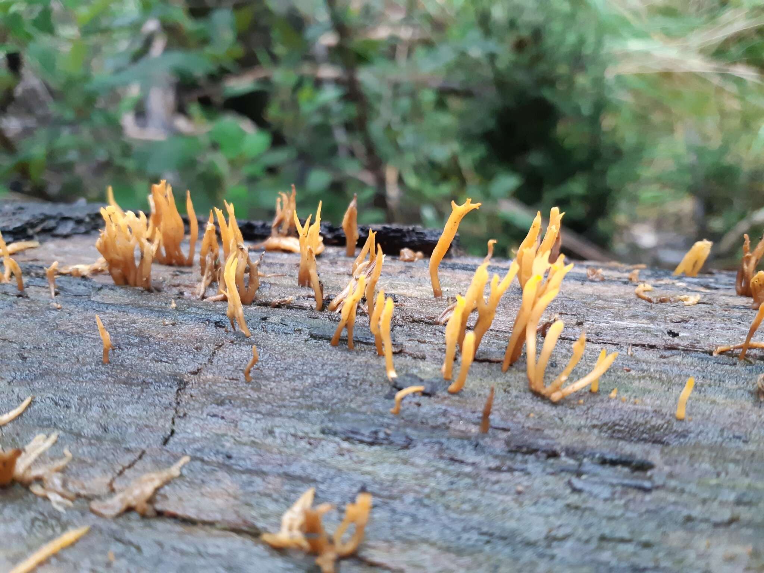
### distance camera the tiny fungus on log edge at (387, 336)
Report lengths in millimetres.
66 millimetres

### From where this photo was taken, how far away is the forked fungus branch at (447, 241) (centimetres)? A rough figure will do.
8 centimetres

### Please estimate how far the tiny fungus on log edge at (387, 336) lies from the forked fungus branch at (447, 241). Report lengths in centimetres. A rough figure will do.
2 centimetres

